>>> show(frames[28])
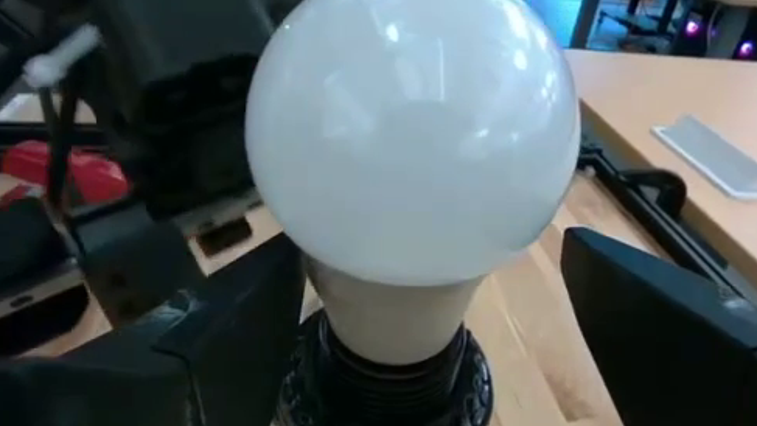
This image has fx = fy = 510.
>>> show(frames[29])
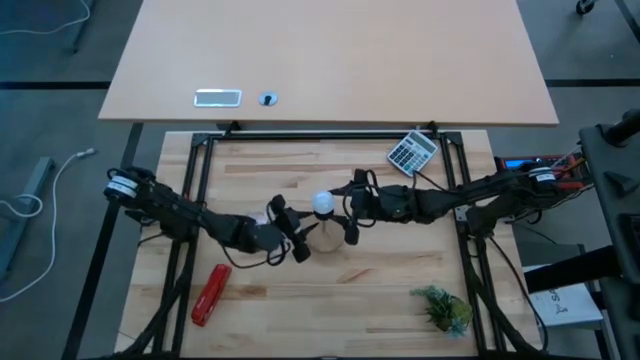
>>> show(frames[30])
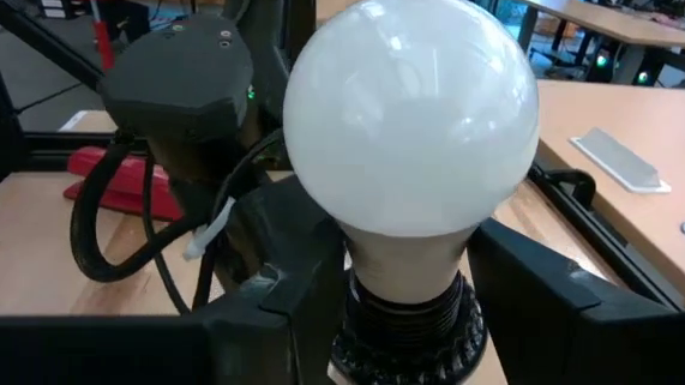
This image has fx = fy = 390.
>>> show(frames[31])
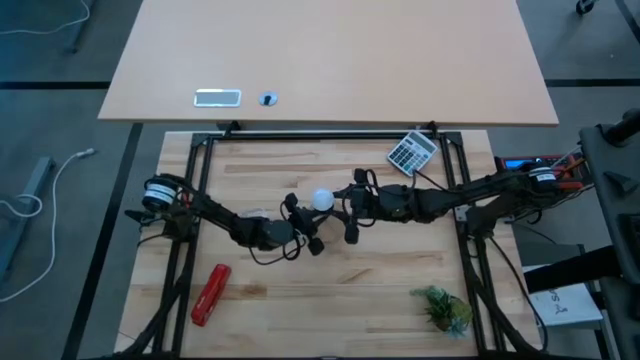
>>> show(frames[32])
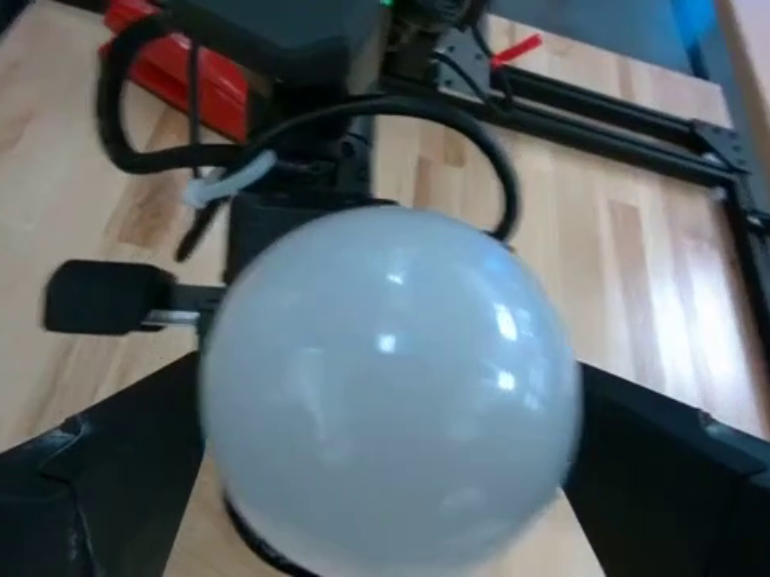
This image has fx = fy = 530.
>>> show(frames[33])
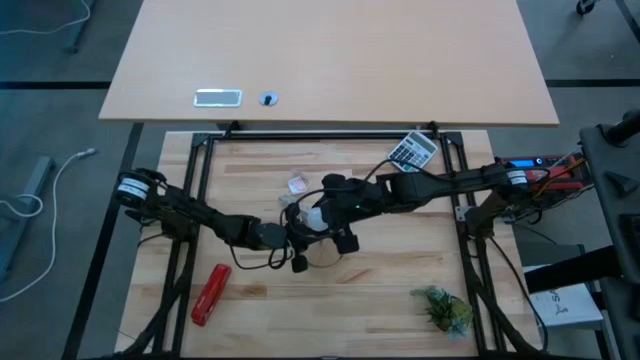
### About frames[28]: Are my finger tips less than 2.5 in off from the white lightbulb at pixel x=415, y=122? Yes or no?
yes

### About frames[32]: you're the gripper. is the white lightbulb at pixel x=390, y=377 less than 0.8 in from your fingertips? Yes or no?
no

